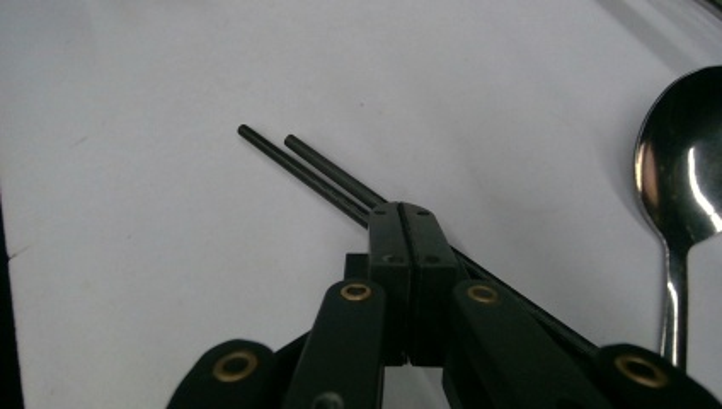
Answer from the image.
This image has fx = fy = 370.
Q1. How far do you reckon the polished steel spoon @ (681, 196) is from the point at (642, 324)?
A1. 38 mm.

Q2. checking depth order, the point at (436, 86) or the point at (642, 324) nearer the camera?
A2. The point at (642, 324).

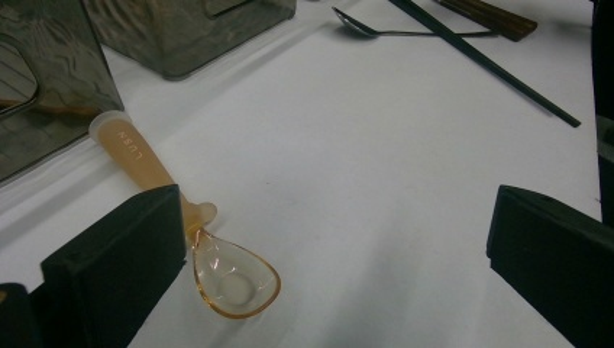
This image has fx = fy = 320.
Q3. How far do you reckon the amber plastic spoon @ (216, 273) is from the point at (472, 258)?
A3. 120 mm.

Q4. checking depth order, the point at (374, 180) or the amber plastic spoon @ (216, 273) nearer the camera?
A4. The amber plastic spoon @ (216, 273).

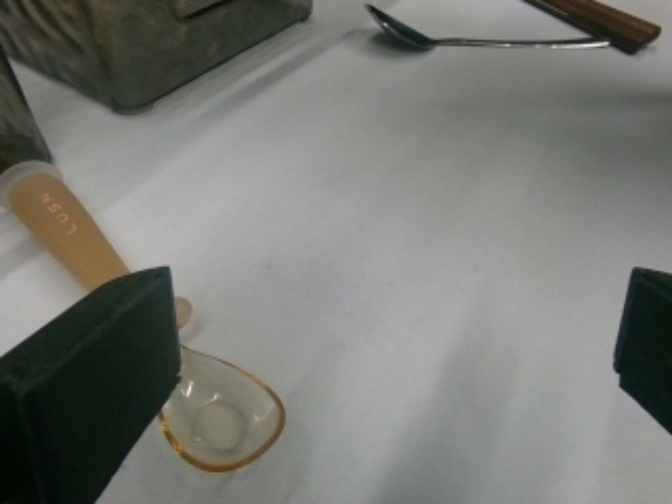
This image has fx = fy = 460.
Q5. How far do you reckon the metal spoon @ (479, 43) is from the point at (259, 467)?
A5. 284 mm.

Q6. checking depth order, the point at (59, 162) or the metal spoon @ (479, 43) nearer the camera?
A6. The point at (59, 162).

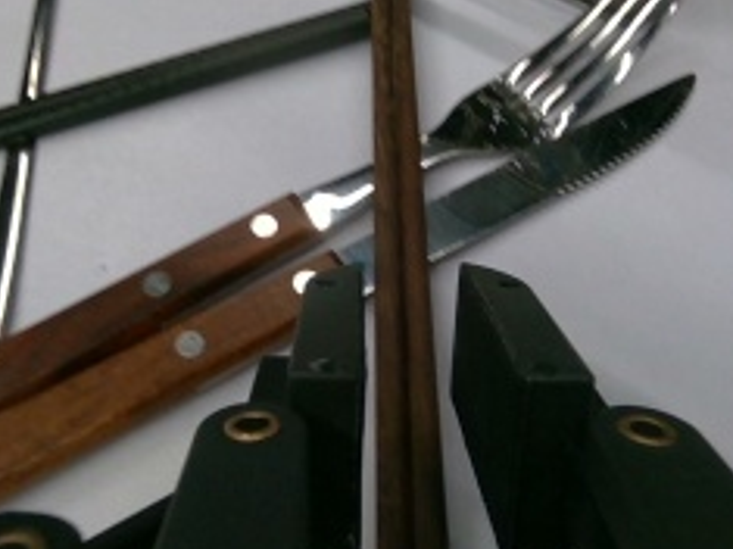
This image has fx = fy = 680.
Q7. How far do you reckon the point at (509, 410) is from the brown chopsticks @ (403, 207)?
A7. 87 mm.

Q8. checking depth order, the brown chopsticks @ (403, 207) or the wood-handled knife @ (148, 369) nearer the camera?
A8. The wood-handled knife.

